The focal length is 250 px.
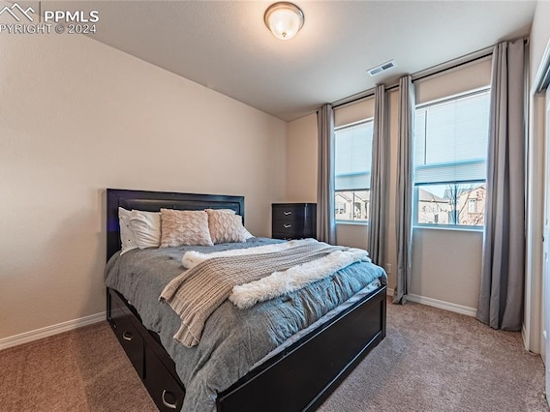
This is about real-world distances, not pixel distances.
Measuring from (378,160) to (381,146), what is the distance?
168 millimetres

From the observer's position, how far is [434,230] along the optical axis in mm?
2721

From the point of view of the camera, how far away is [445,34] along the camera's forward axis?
2.14 meters

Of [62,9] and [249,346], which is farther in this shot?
[62,9]

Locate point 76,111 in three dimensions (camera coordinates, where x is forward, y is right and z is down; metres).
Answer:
(2.38, -1.79, -0.86)

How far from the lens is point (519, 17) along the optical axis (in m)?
1.91

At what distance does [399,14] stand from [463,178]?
5.58ft

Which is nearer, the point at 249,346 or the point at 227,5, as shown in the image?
the point at 249,346

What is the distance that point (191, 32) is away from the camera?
229 cm

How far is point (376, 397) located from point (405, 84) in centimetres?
300

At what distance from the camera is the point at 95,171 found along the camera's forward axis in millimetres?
2468

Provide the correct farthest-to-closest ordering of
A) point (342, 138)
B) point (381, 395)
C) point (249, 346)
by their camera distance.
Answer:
1. point (342, 138)
2. point (381, 395)
3. point (249, 346)

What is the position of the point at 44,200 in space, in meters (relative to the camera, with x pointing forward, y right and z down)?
(2.21, -1.93, -0.04)

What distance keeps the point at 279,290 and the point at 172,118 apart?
2.58 m

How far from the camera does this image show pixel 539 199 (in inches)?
69.8

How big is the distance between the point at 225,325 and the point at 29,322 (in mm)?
2136

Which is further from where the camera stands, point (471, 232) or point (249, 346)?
point (471, 232)

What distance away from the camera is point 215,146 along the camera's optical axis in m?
3.42

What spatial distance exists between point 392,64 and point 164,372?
10.7ft

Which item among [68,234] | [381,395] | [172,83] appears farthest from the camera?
[172,83]

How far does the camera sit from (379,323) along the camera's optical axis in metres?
1.97

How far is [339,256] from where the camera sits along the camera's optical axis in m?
1.79

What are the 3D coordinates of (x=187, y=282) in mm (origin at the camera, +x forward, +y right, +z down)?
(1346, -457, 407)
